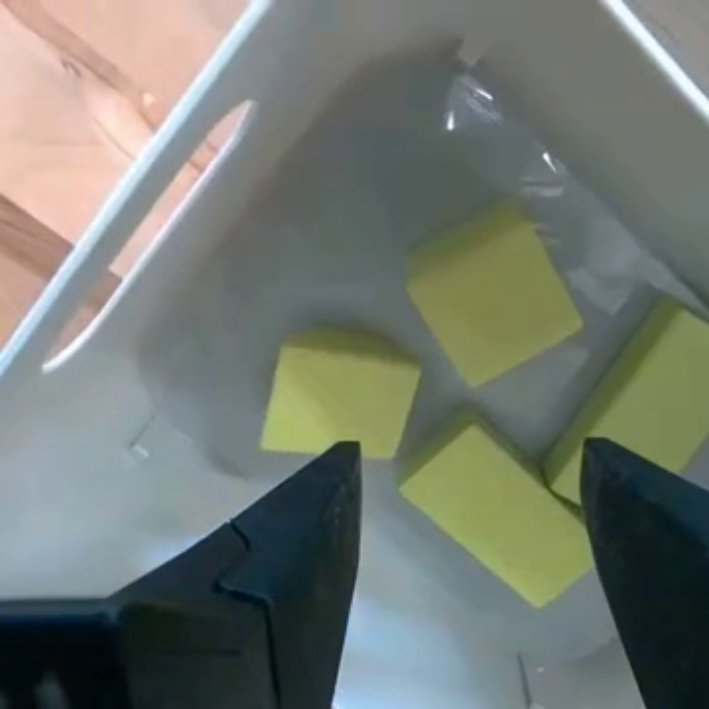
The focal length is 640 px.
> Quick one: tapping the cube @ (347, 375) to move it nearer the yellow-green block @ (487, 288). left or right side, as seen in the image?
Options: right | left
left
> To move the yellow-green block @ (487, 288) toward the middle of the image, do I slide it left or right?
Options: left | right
left
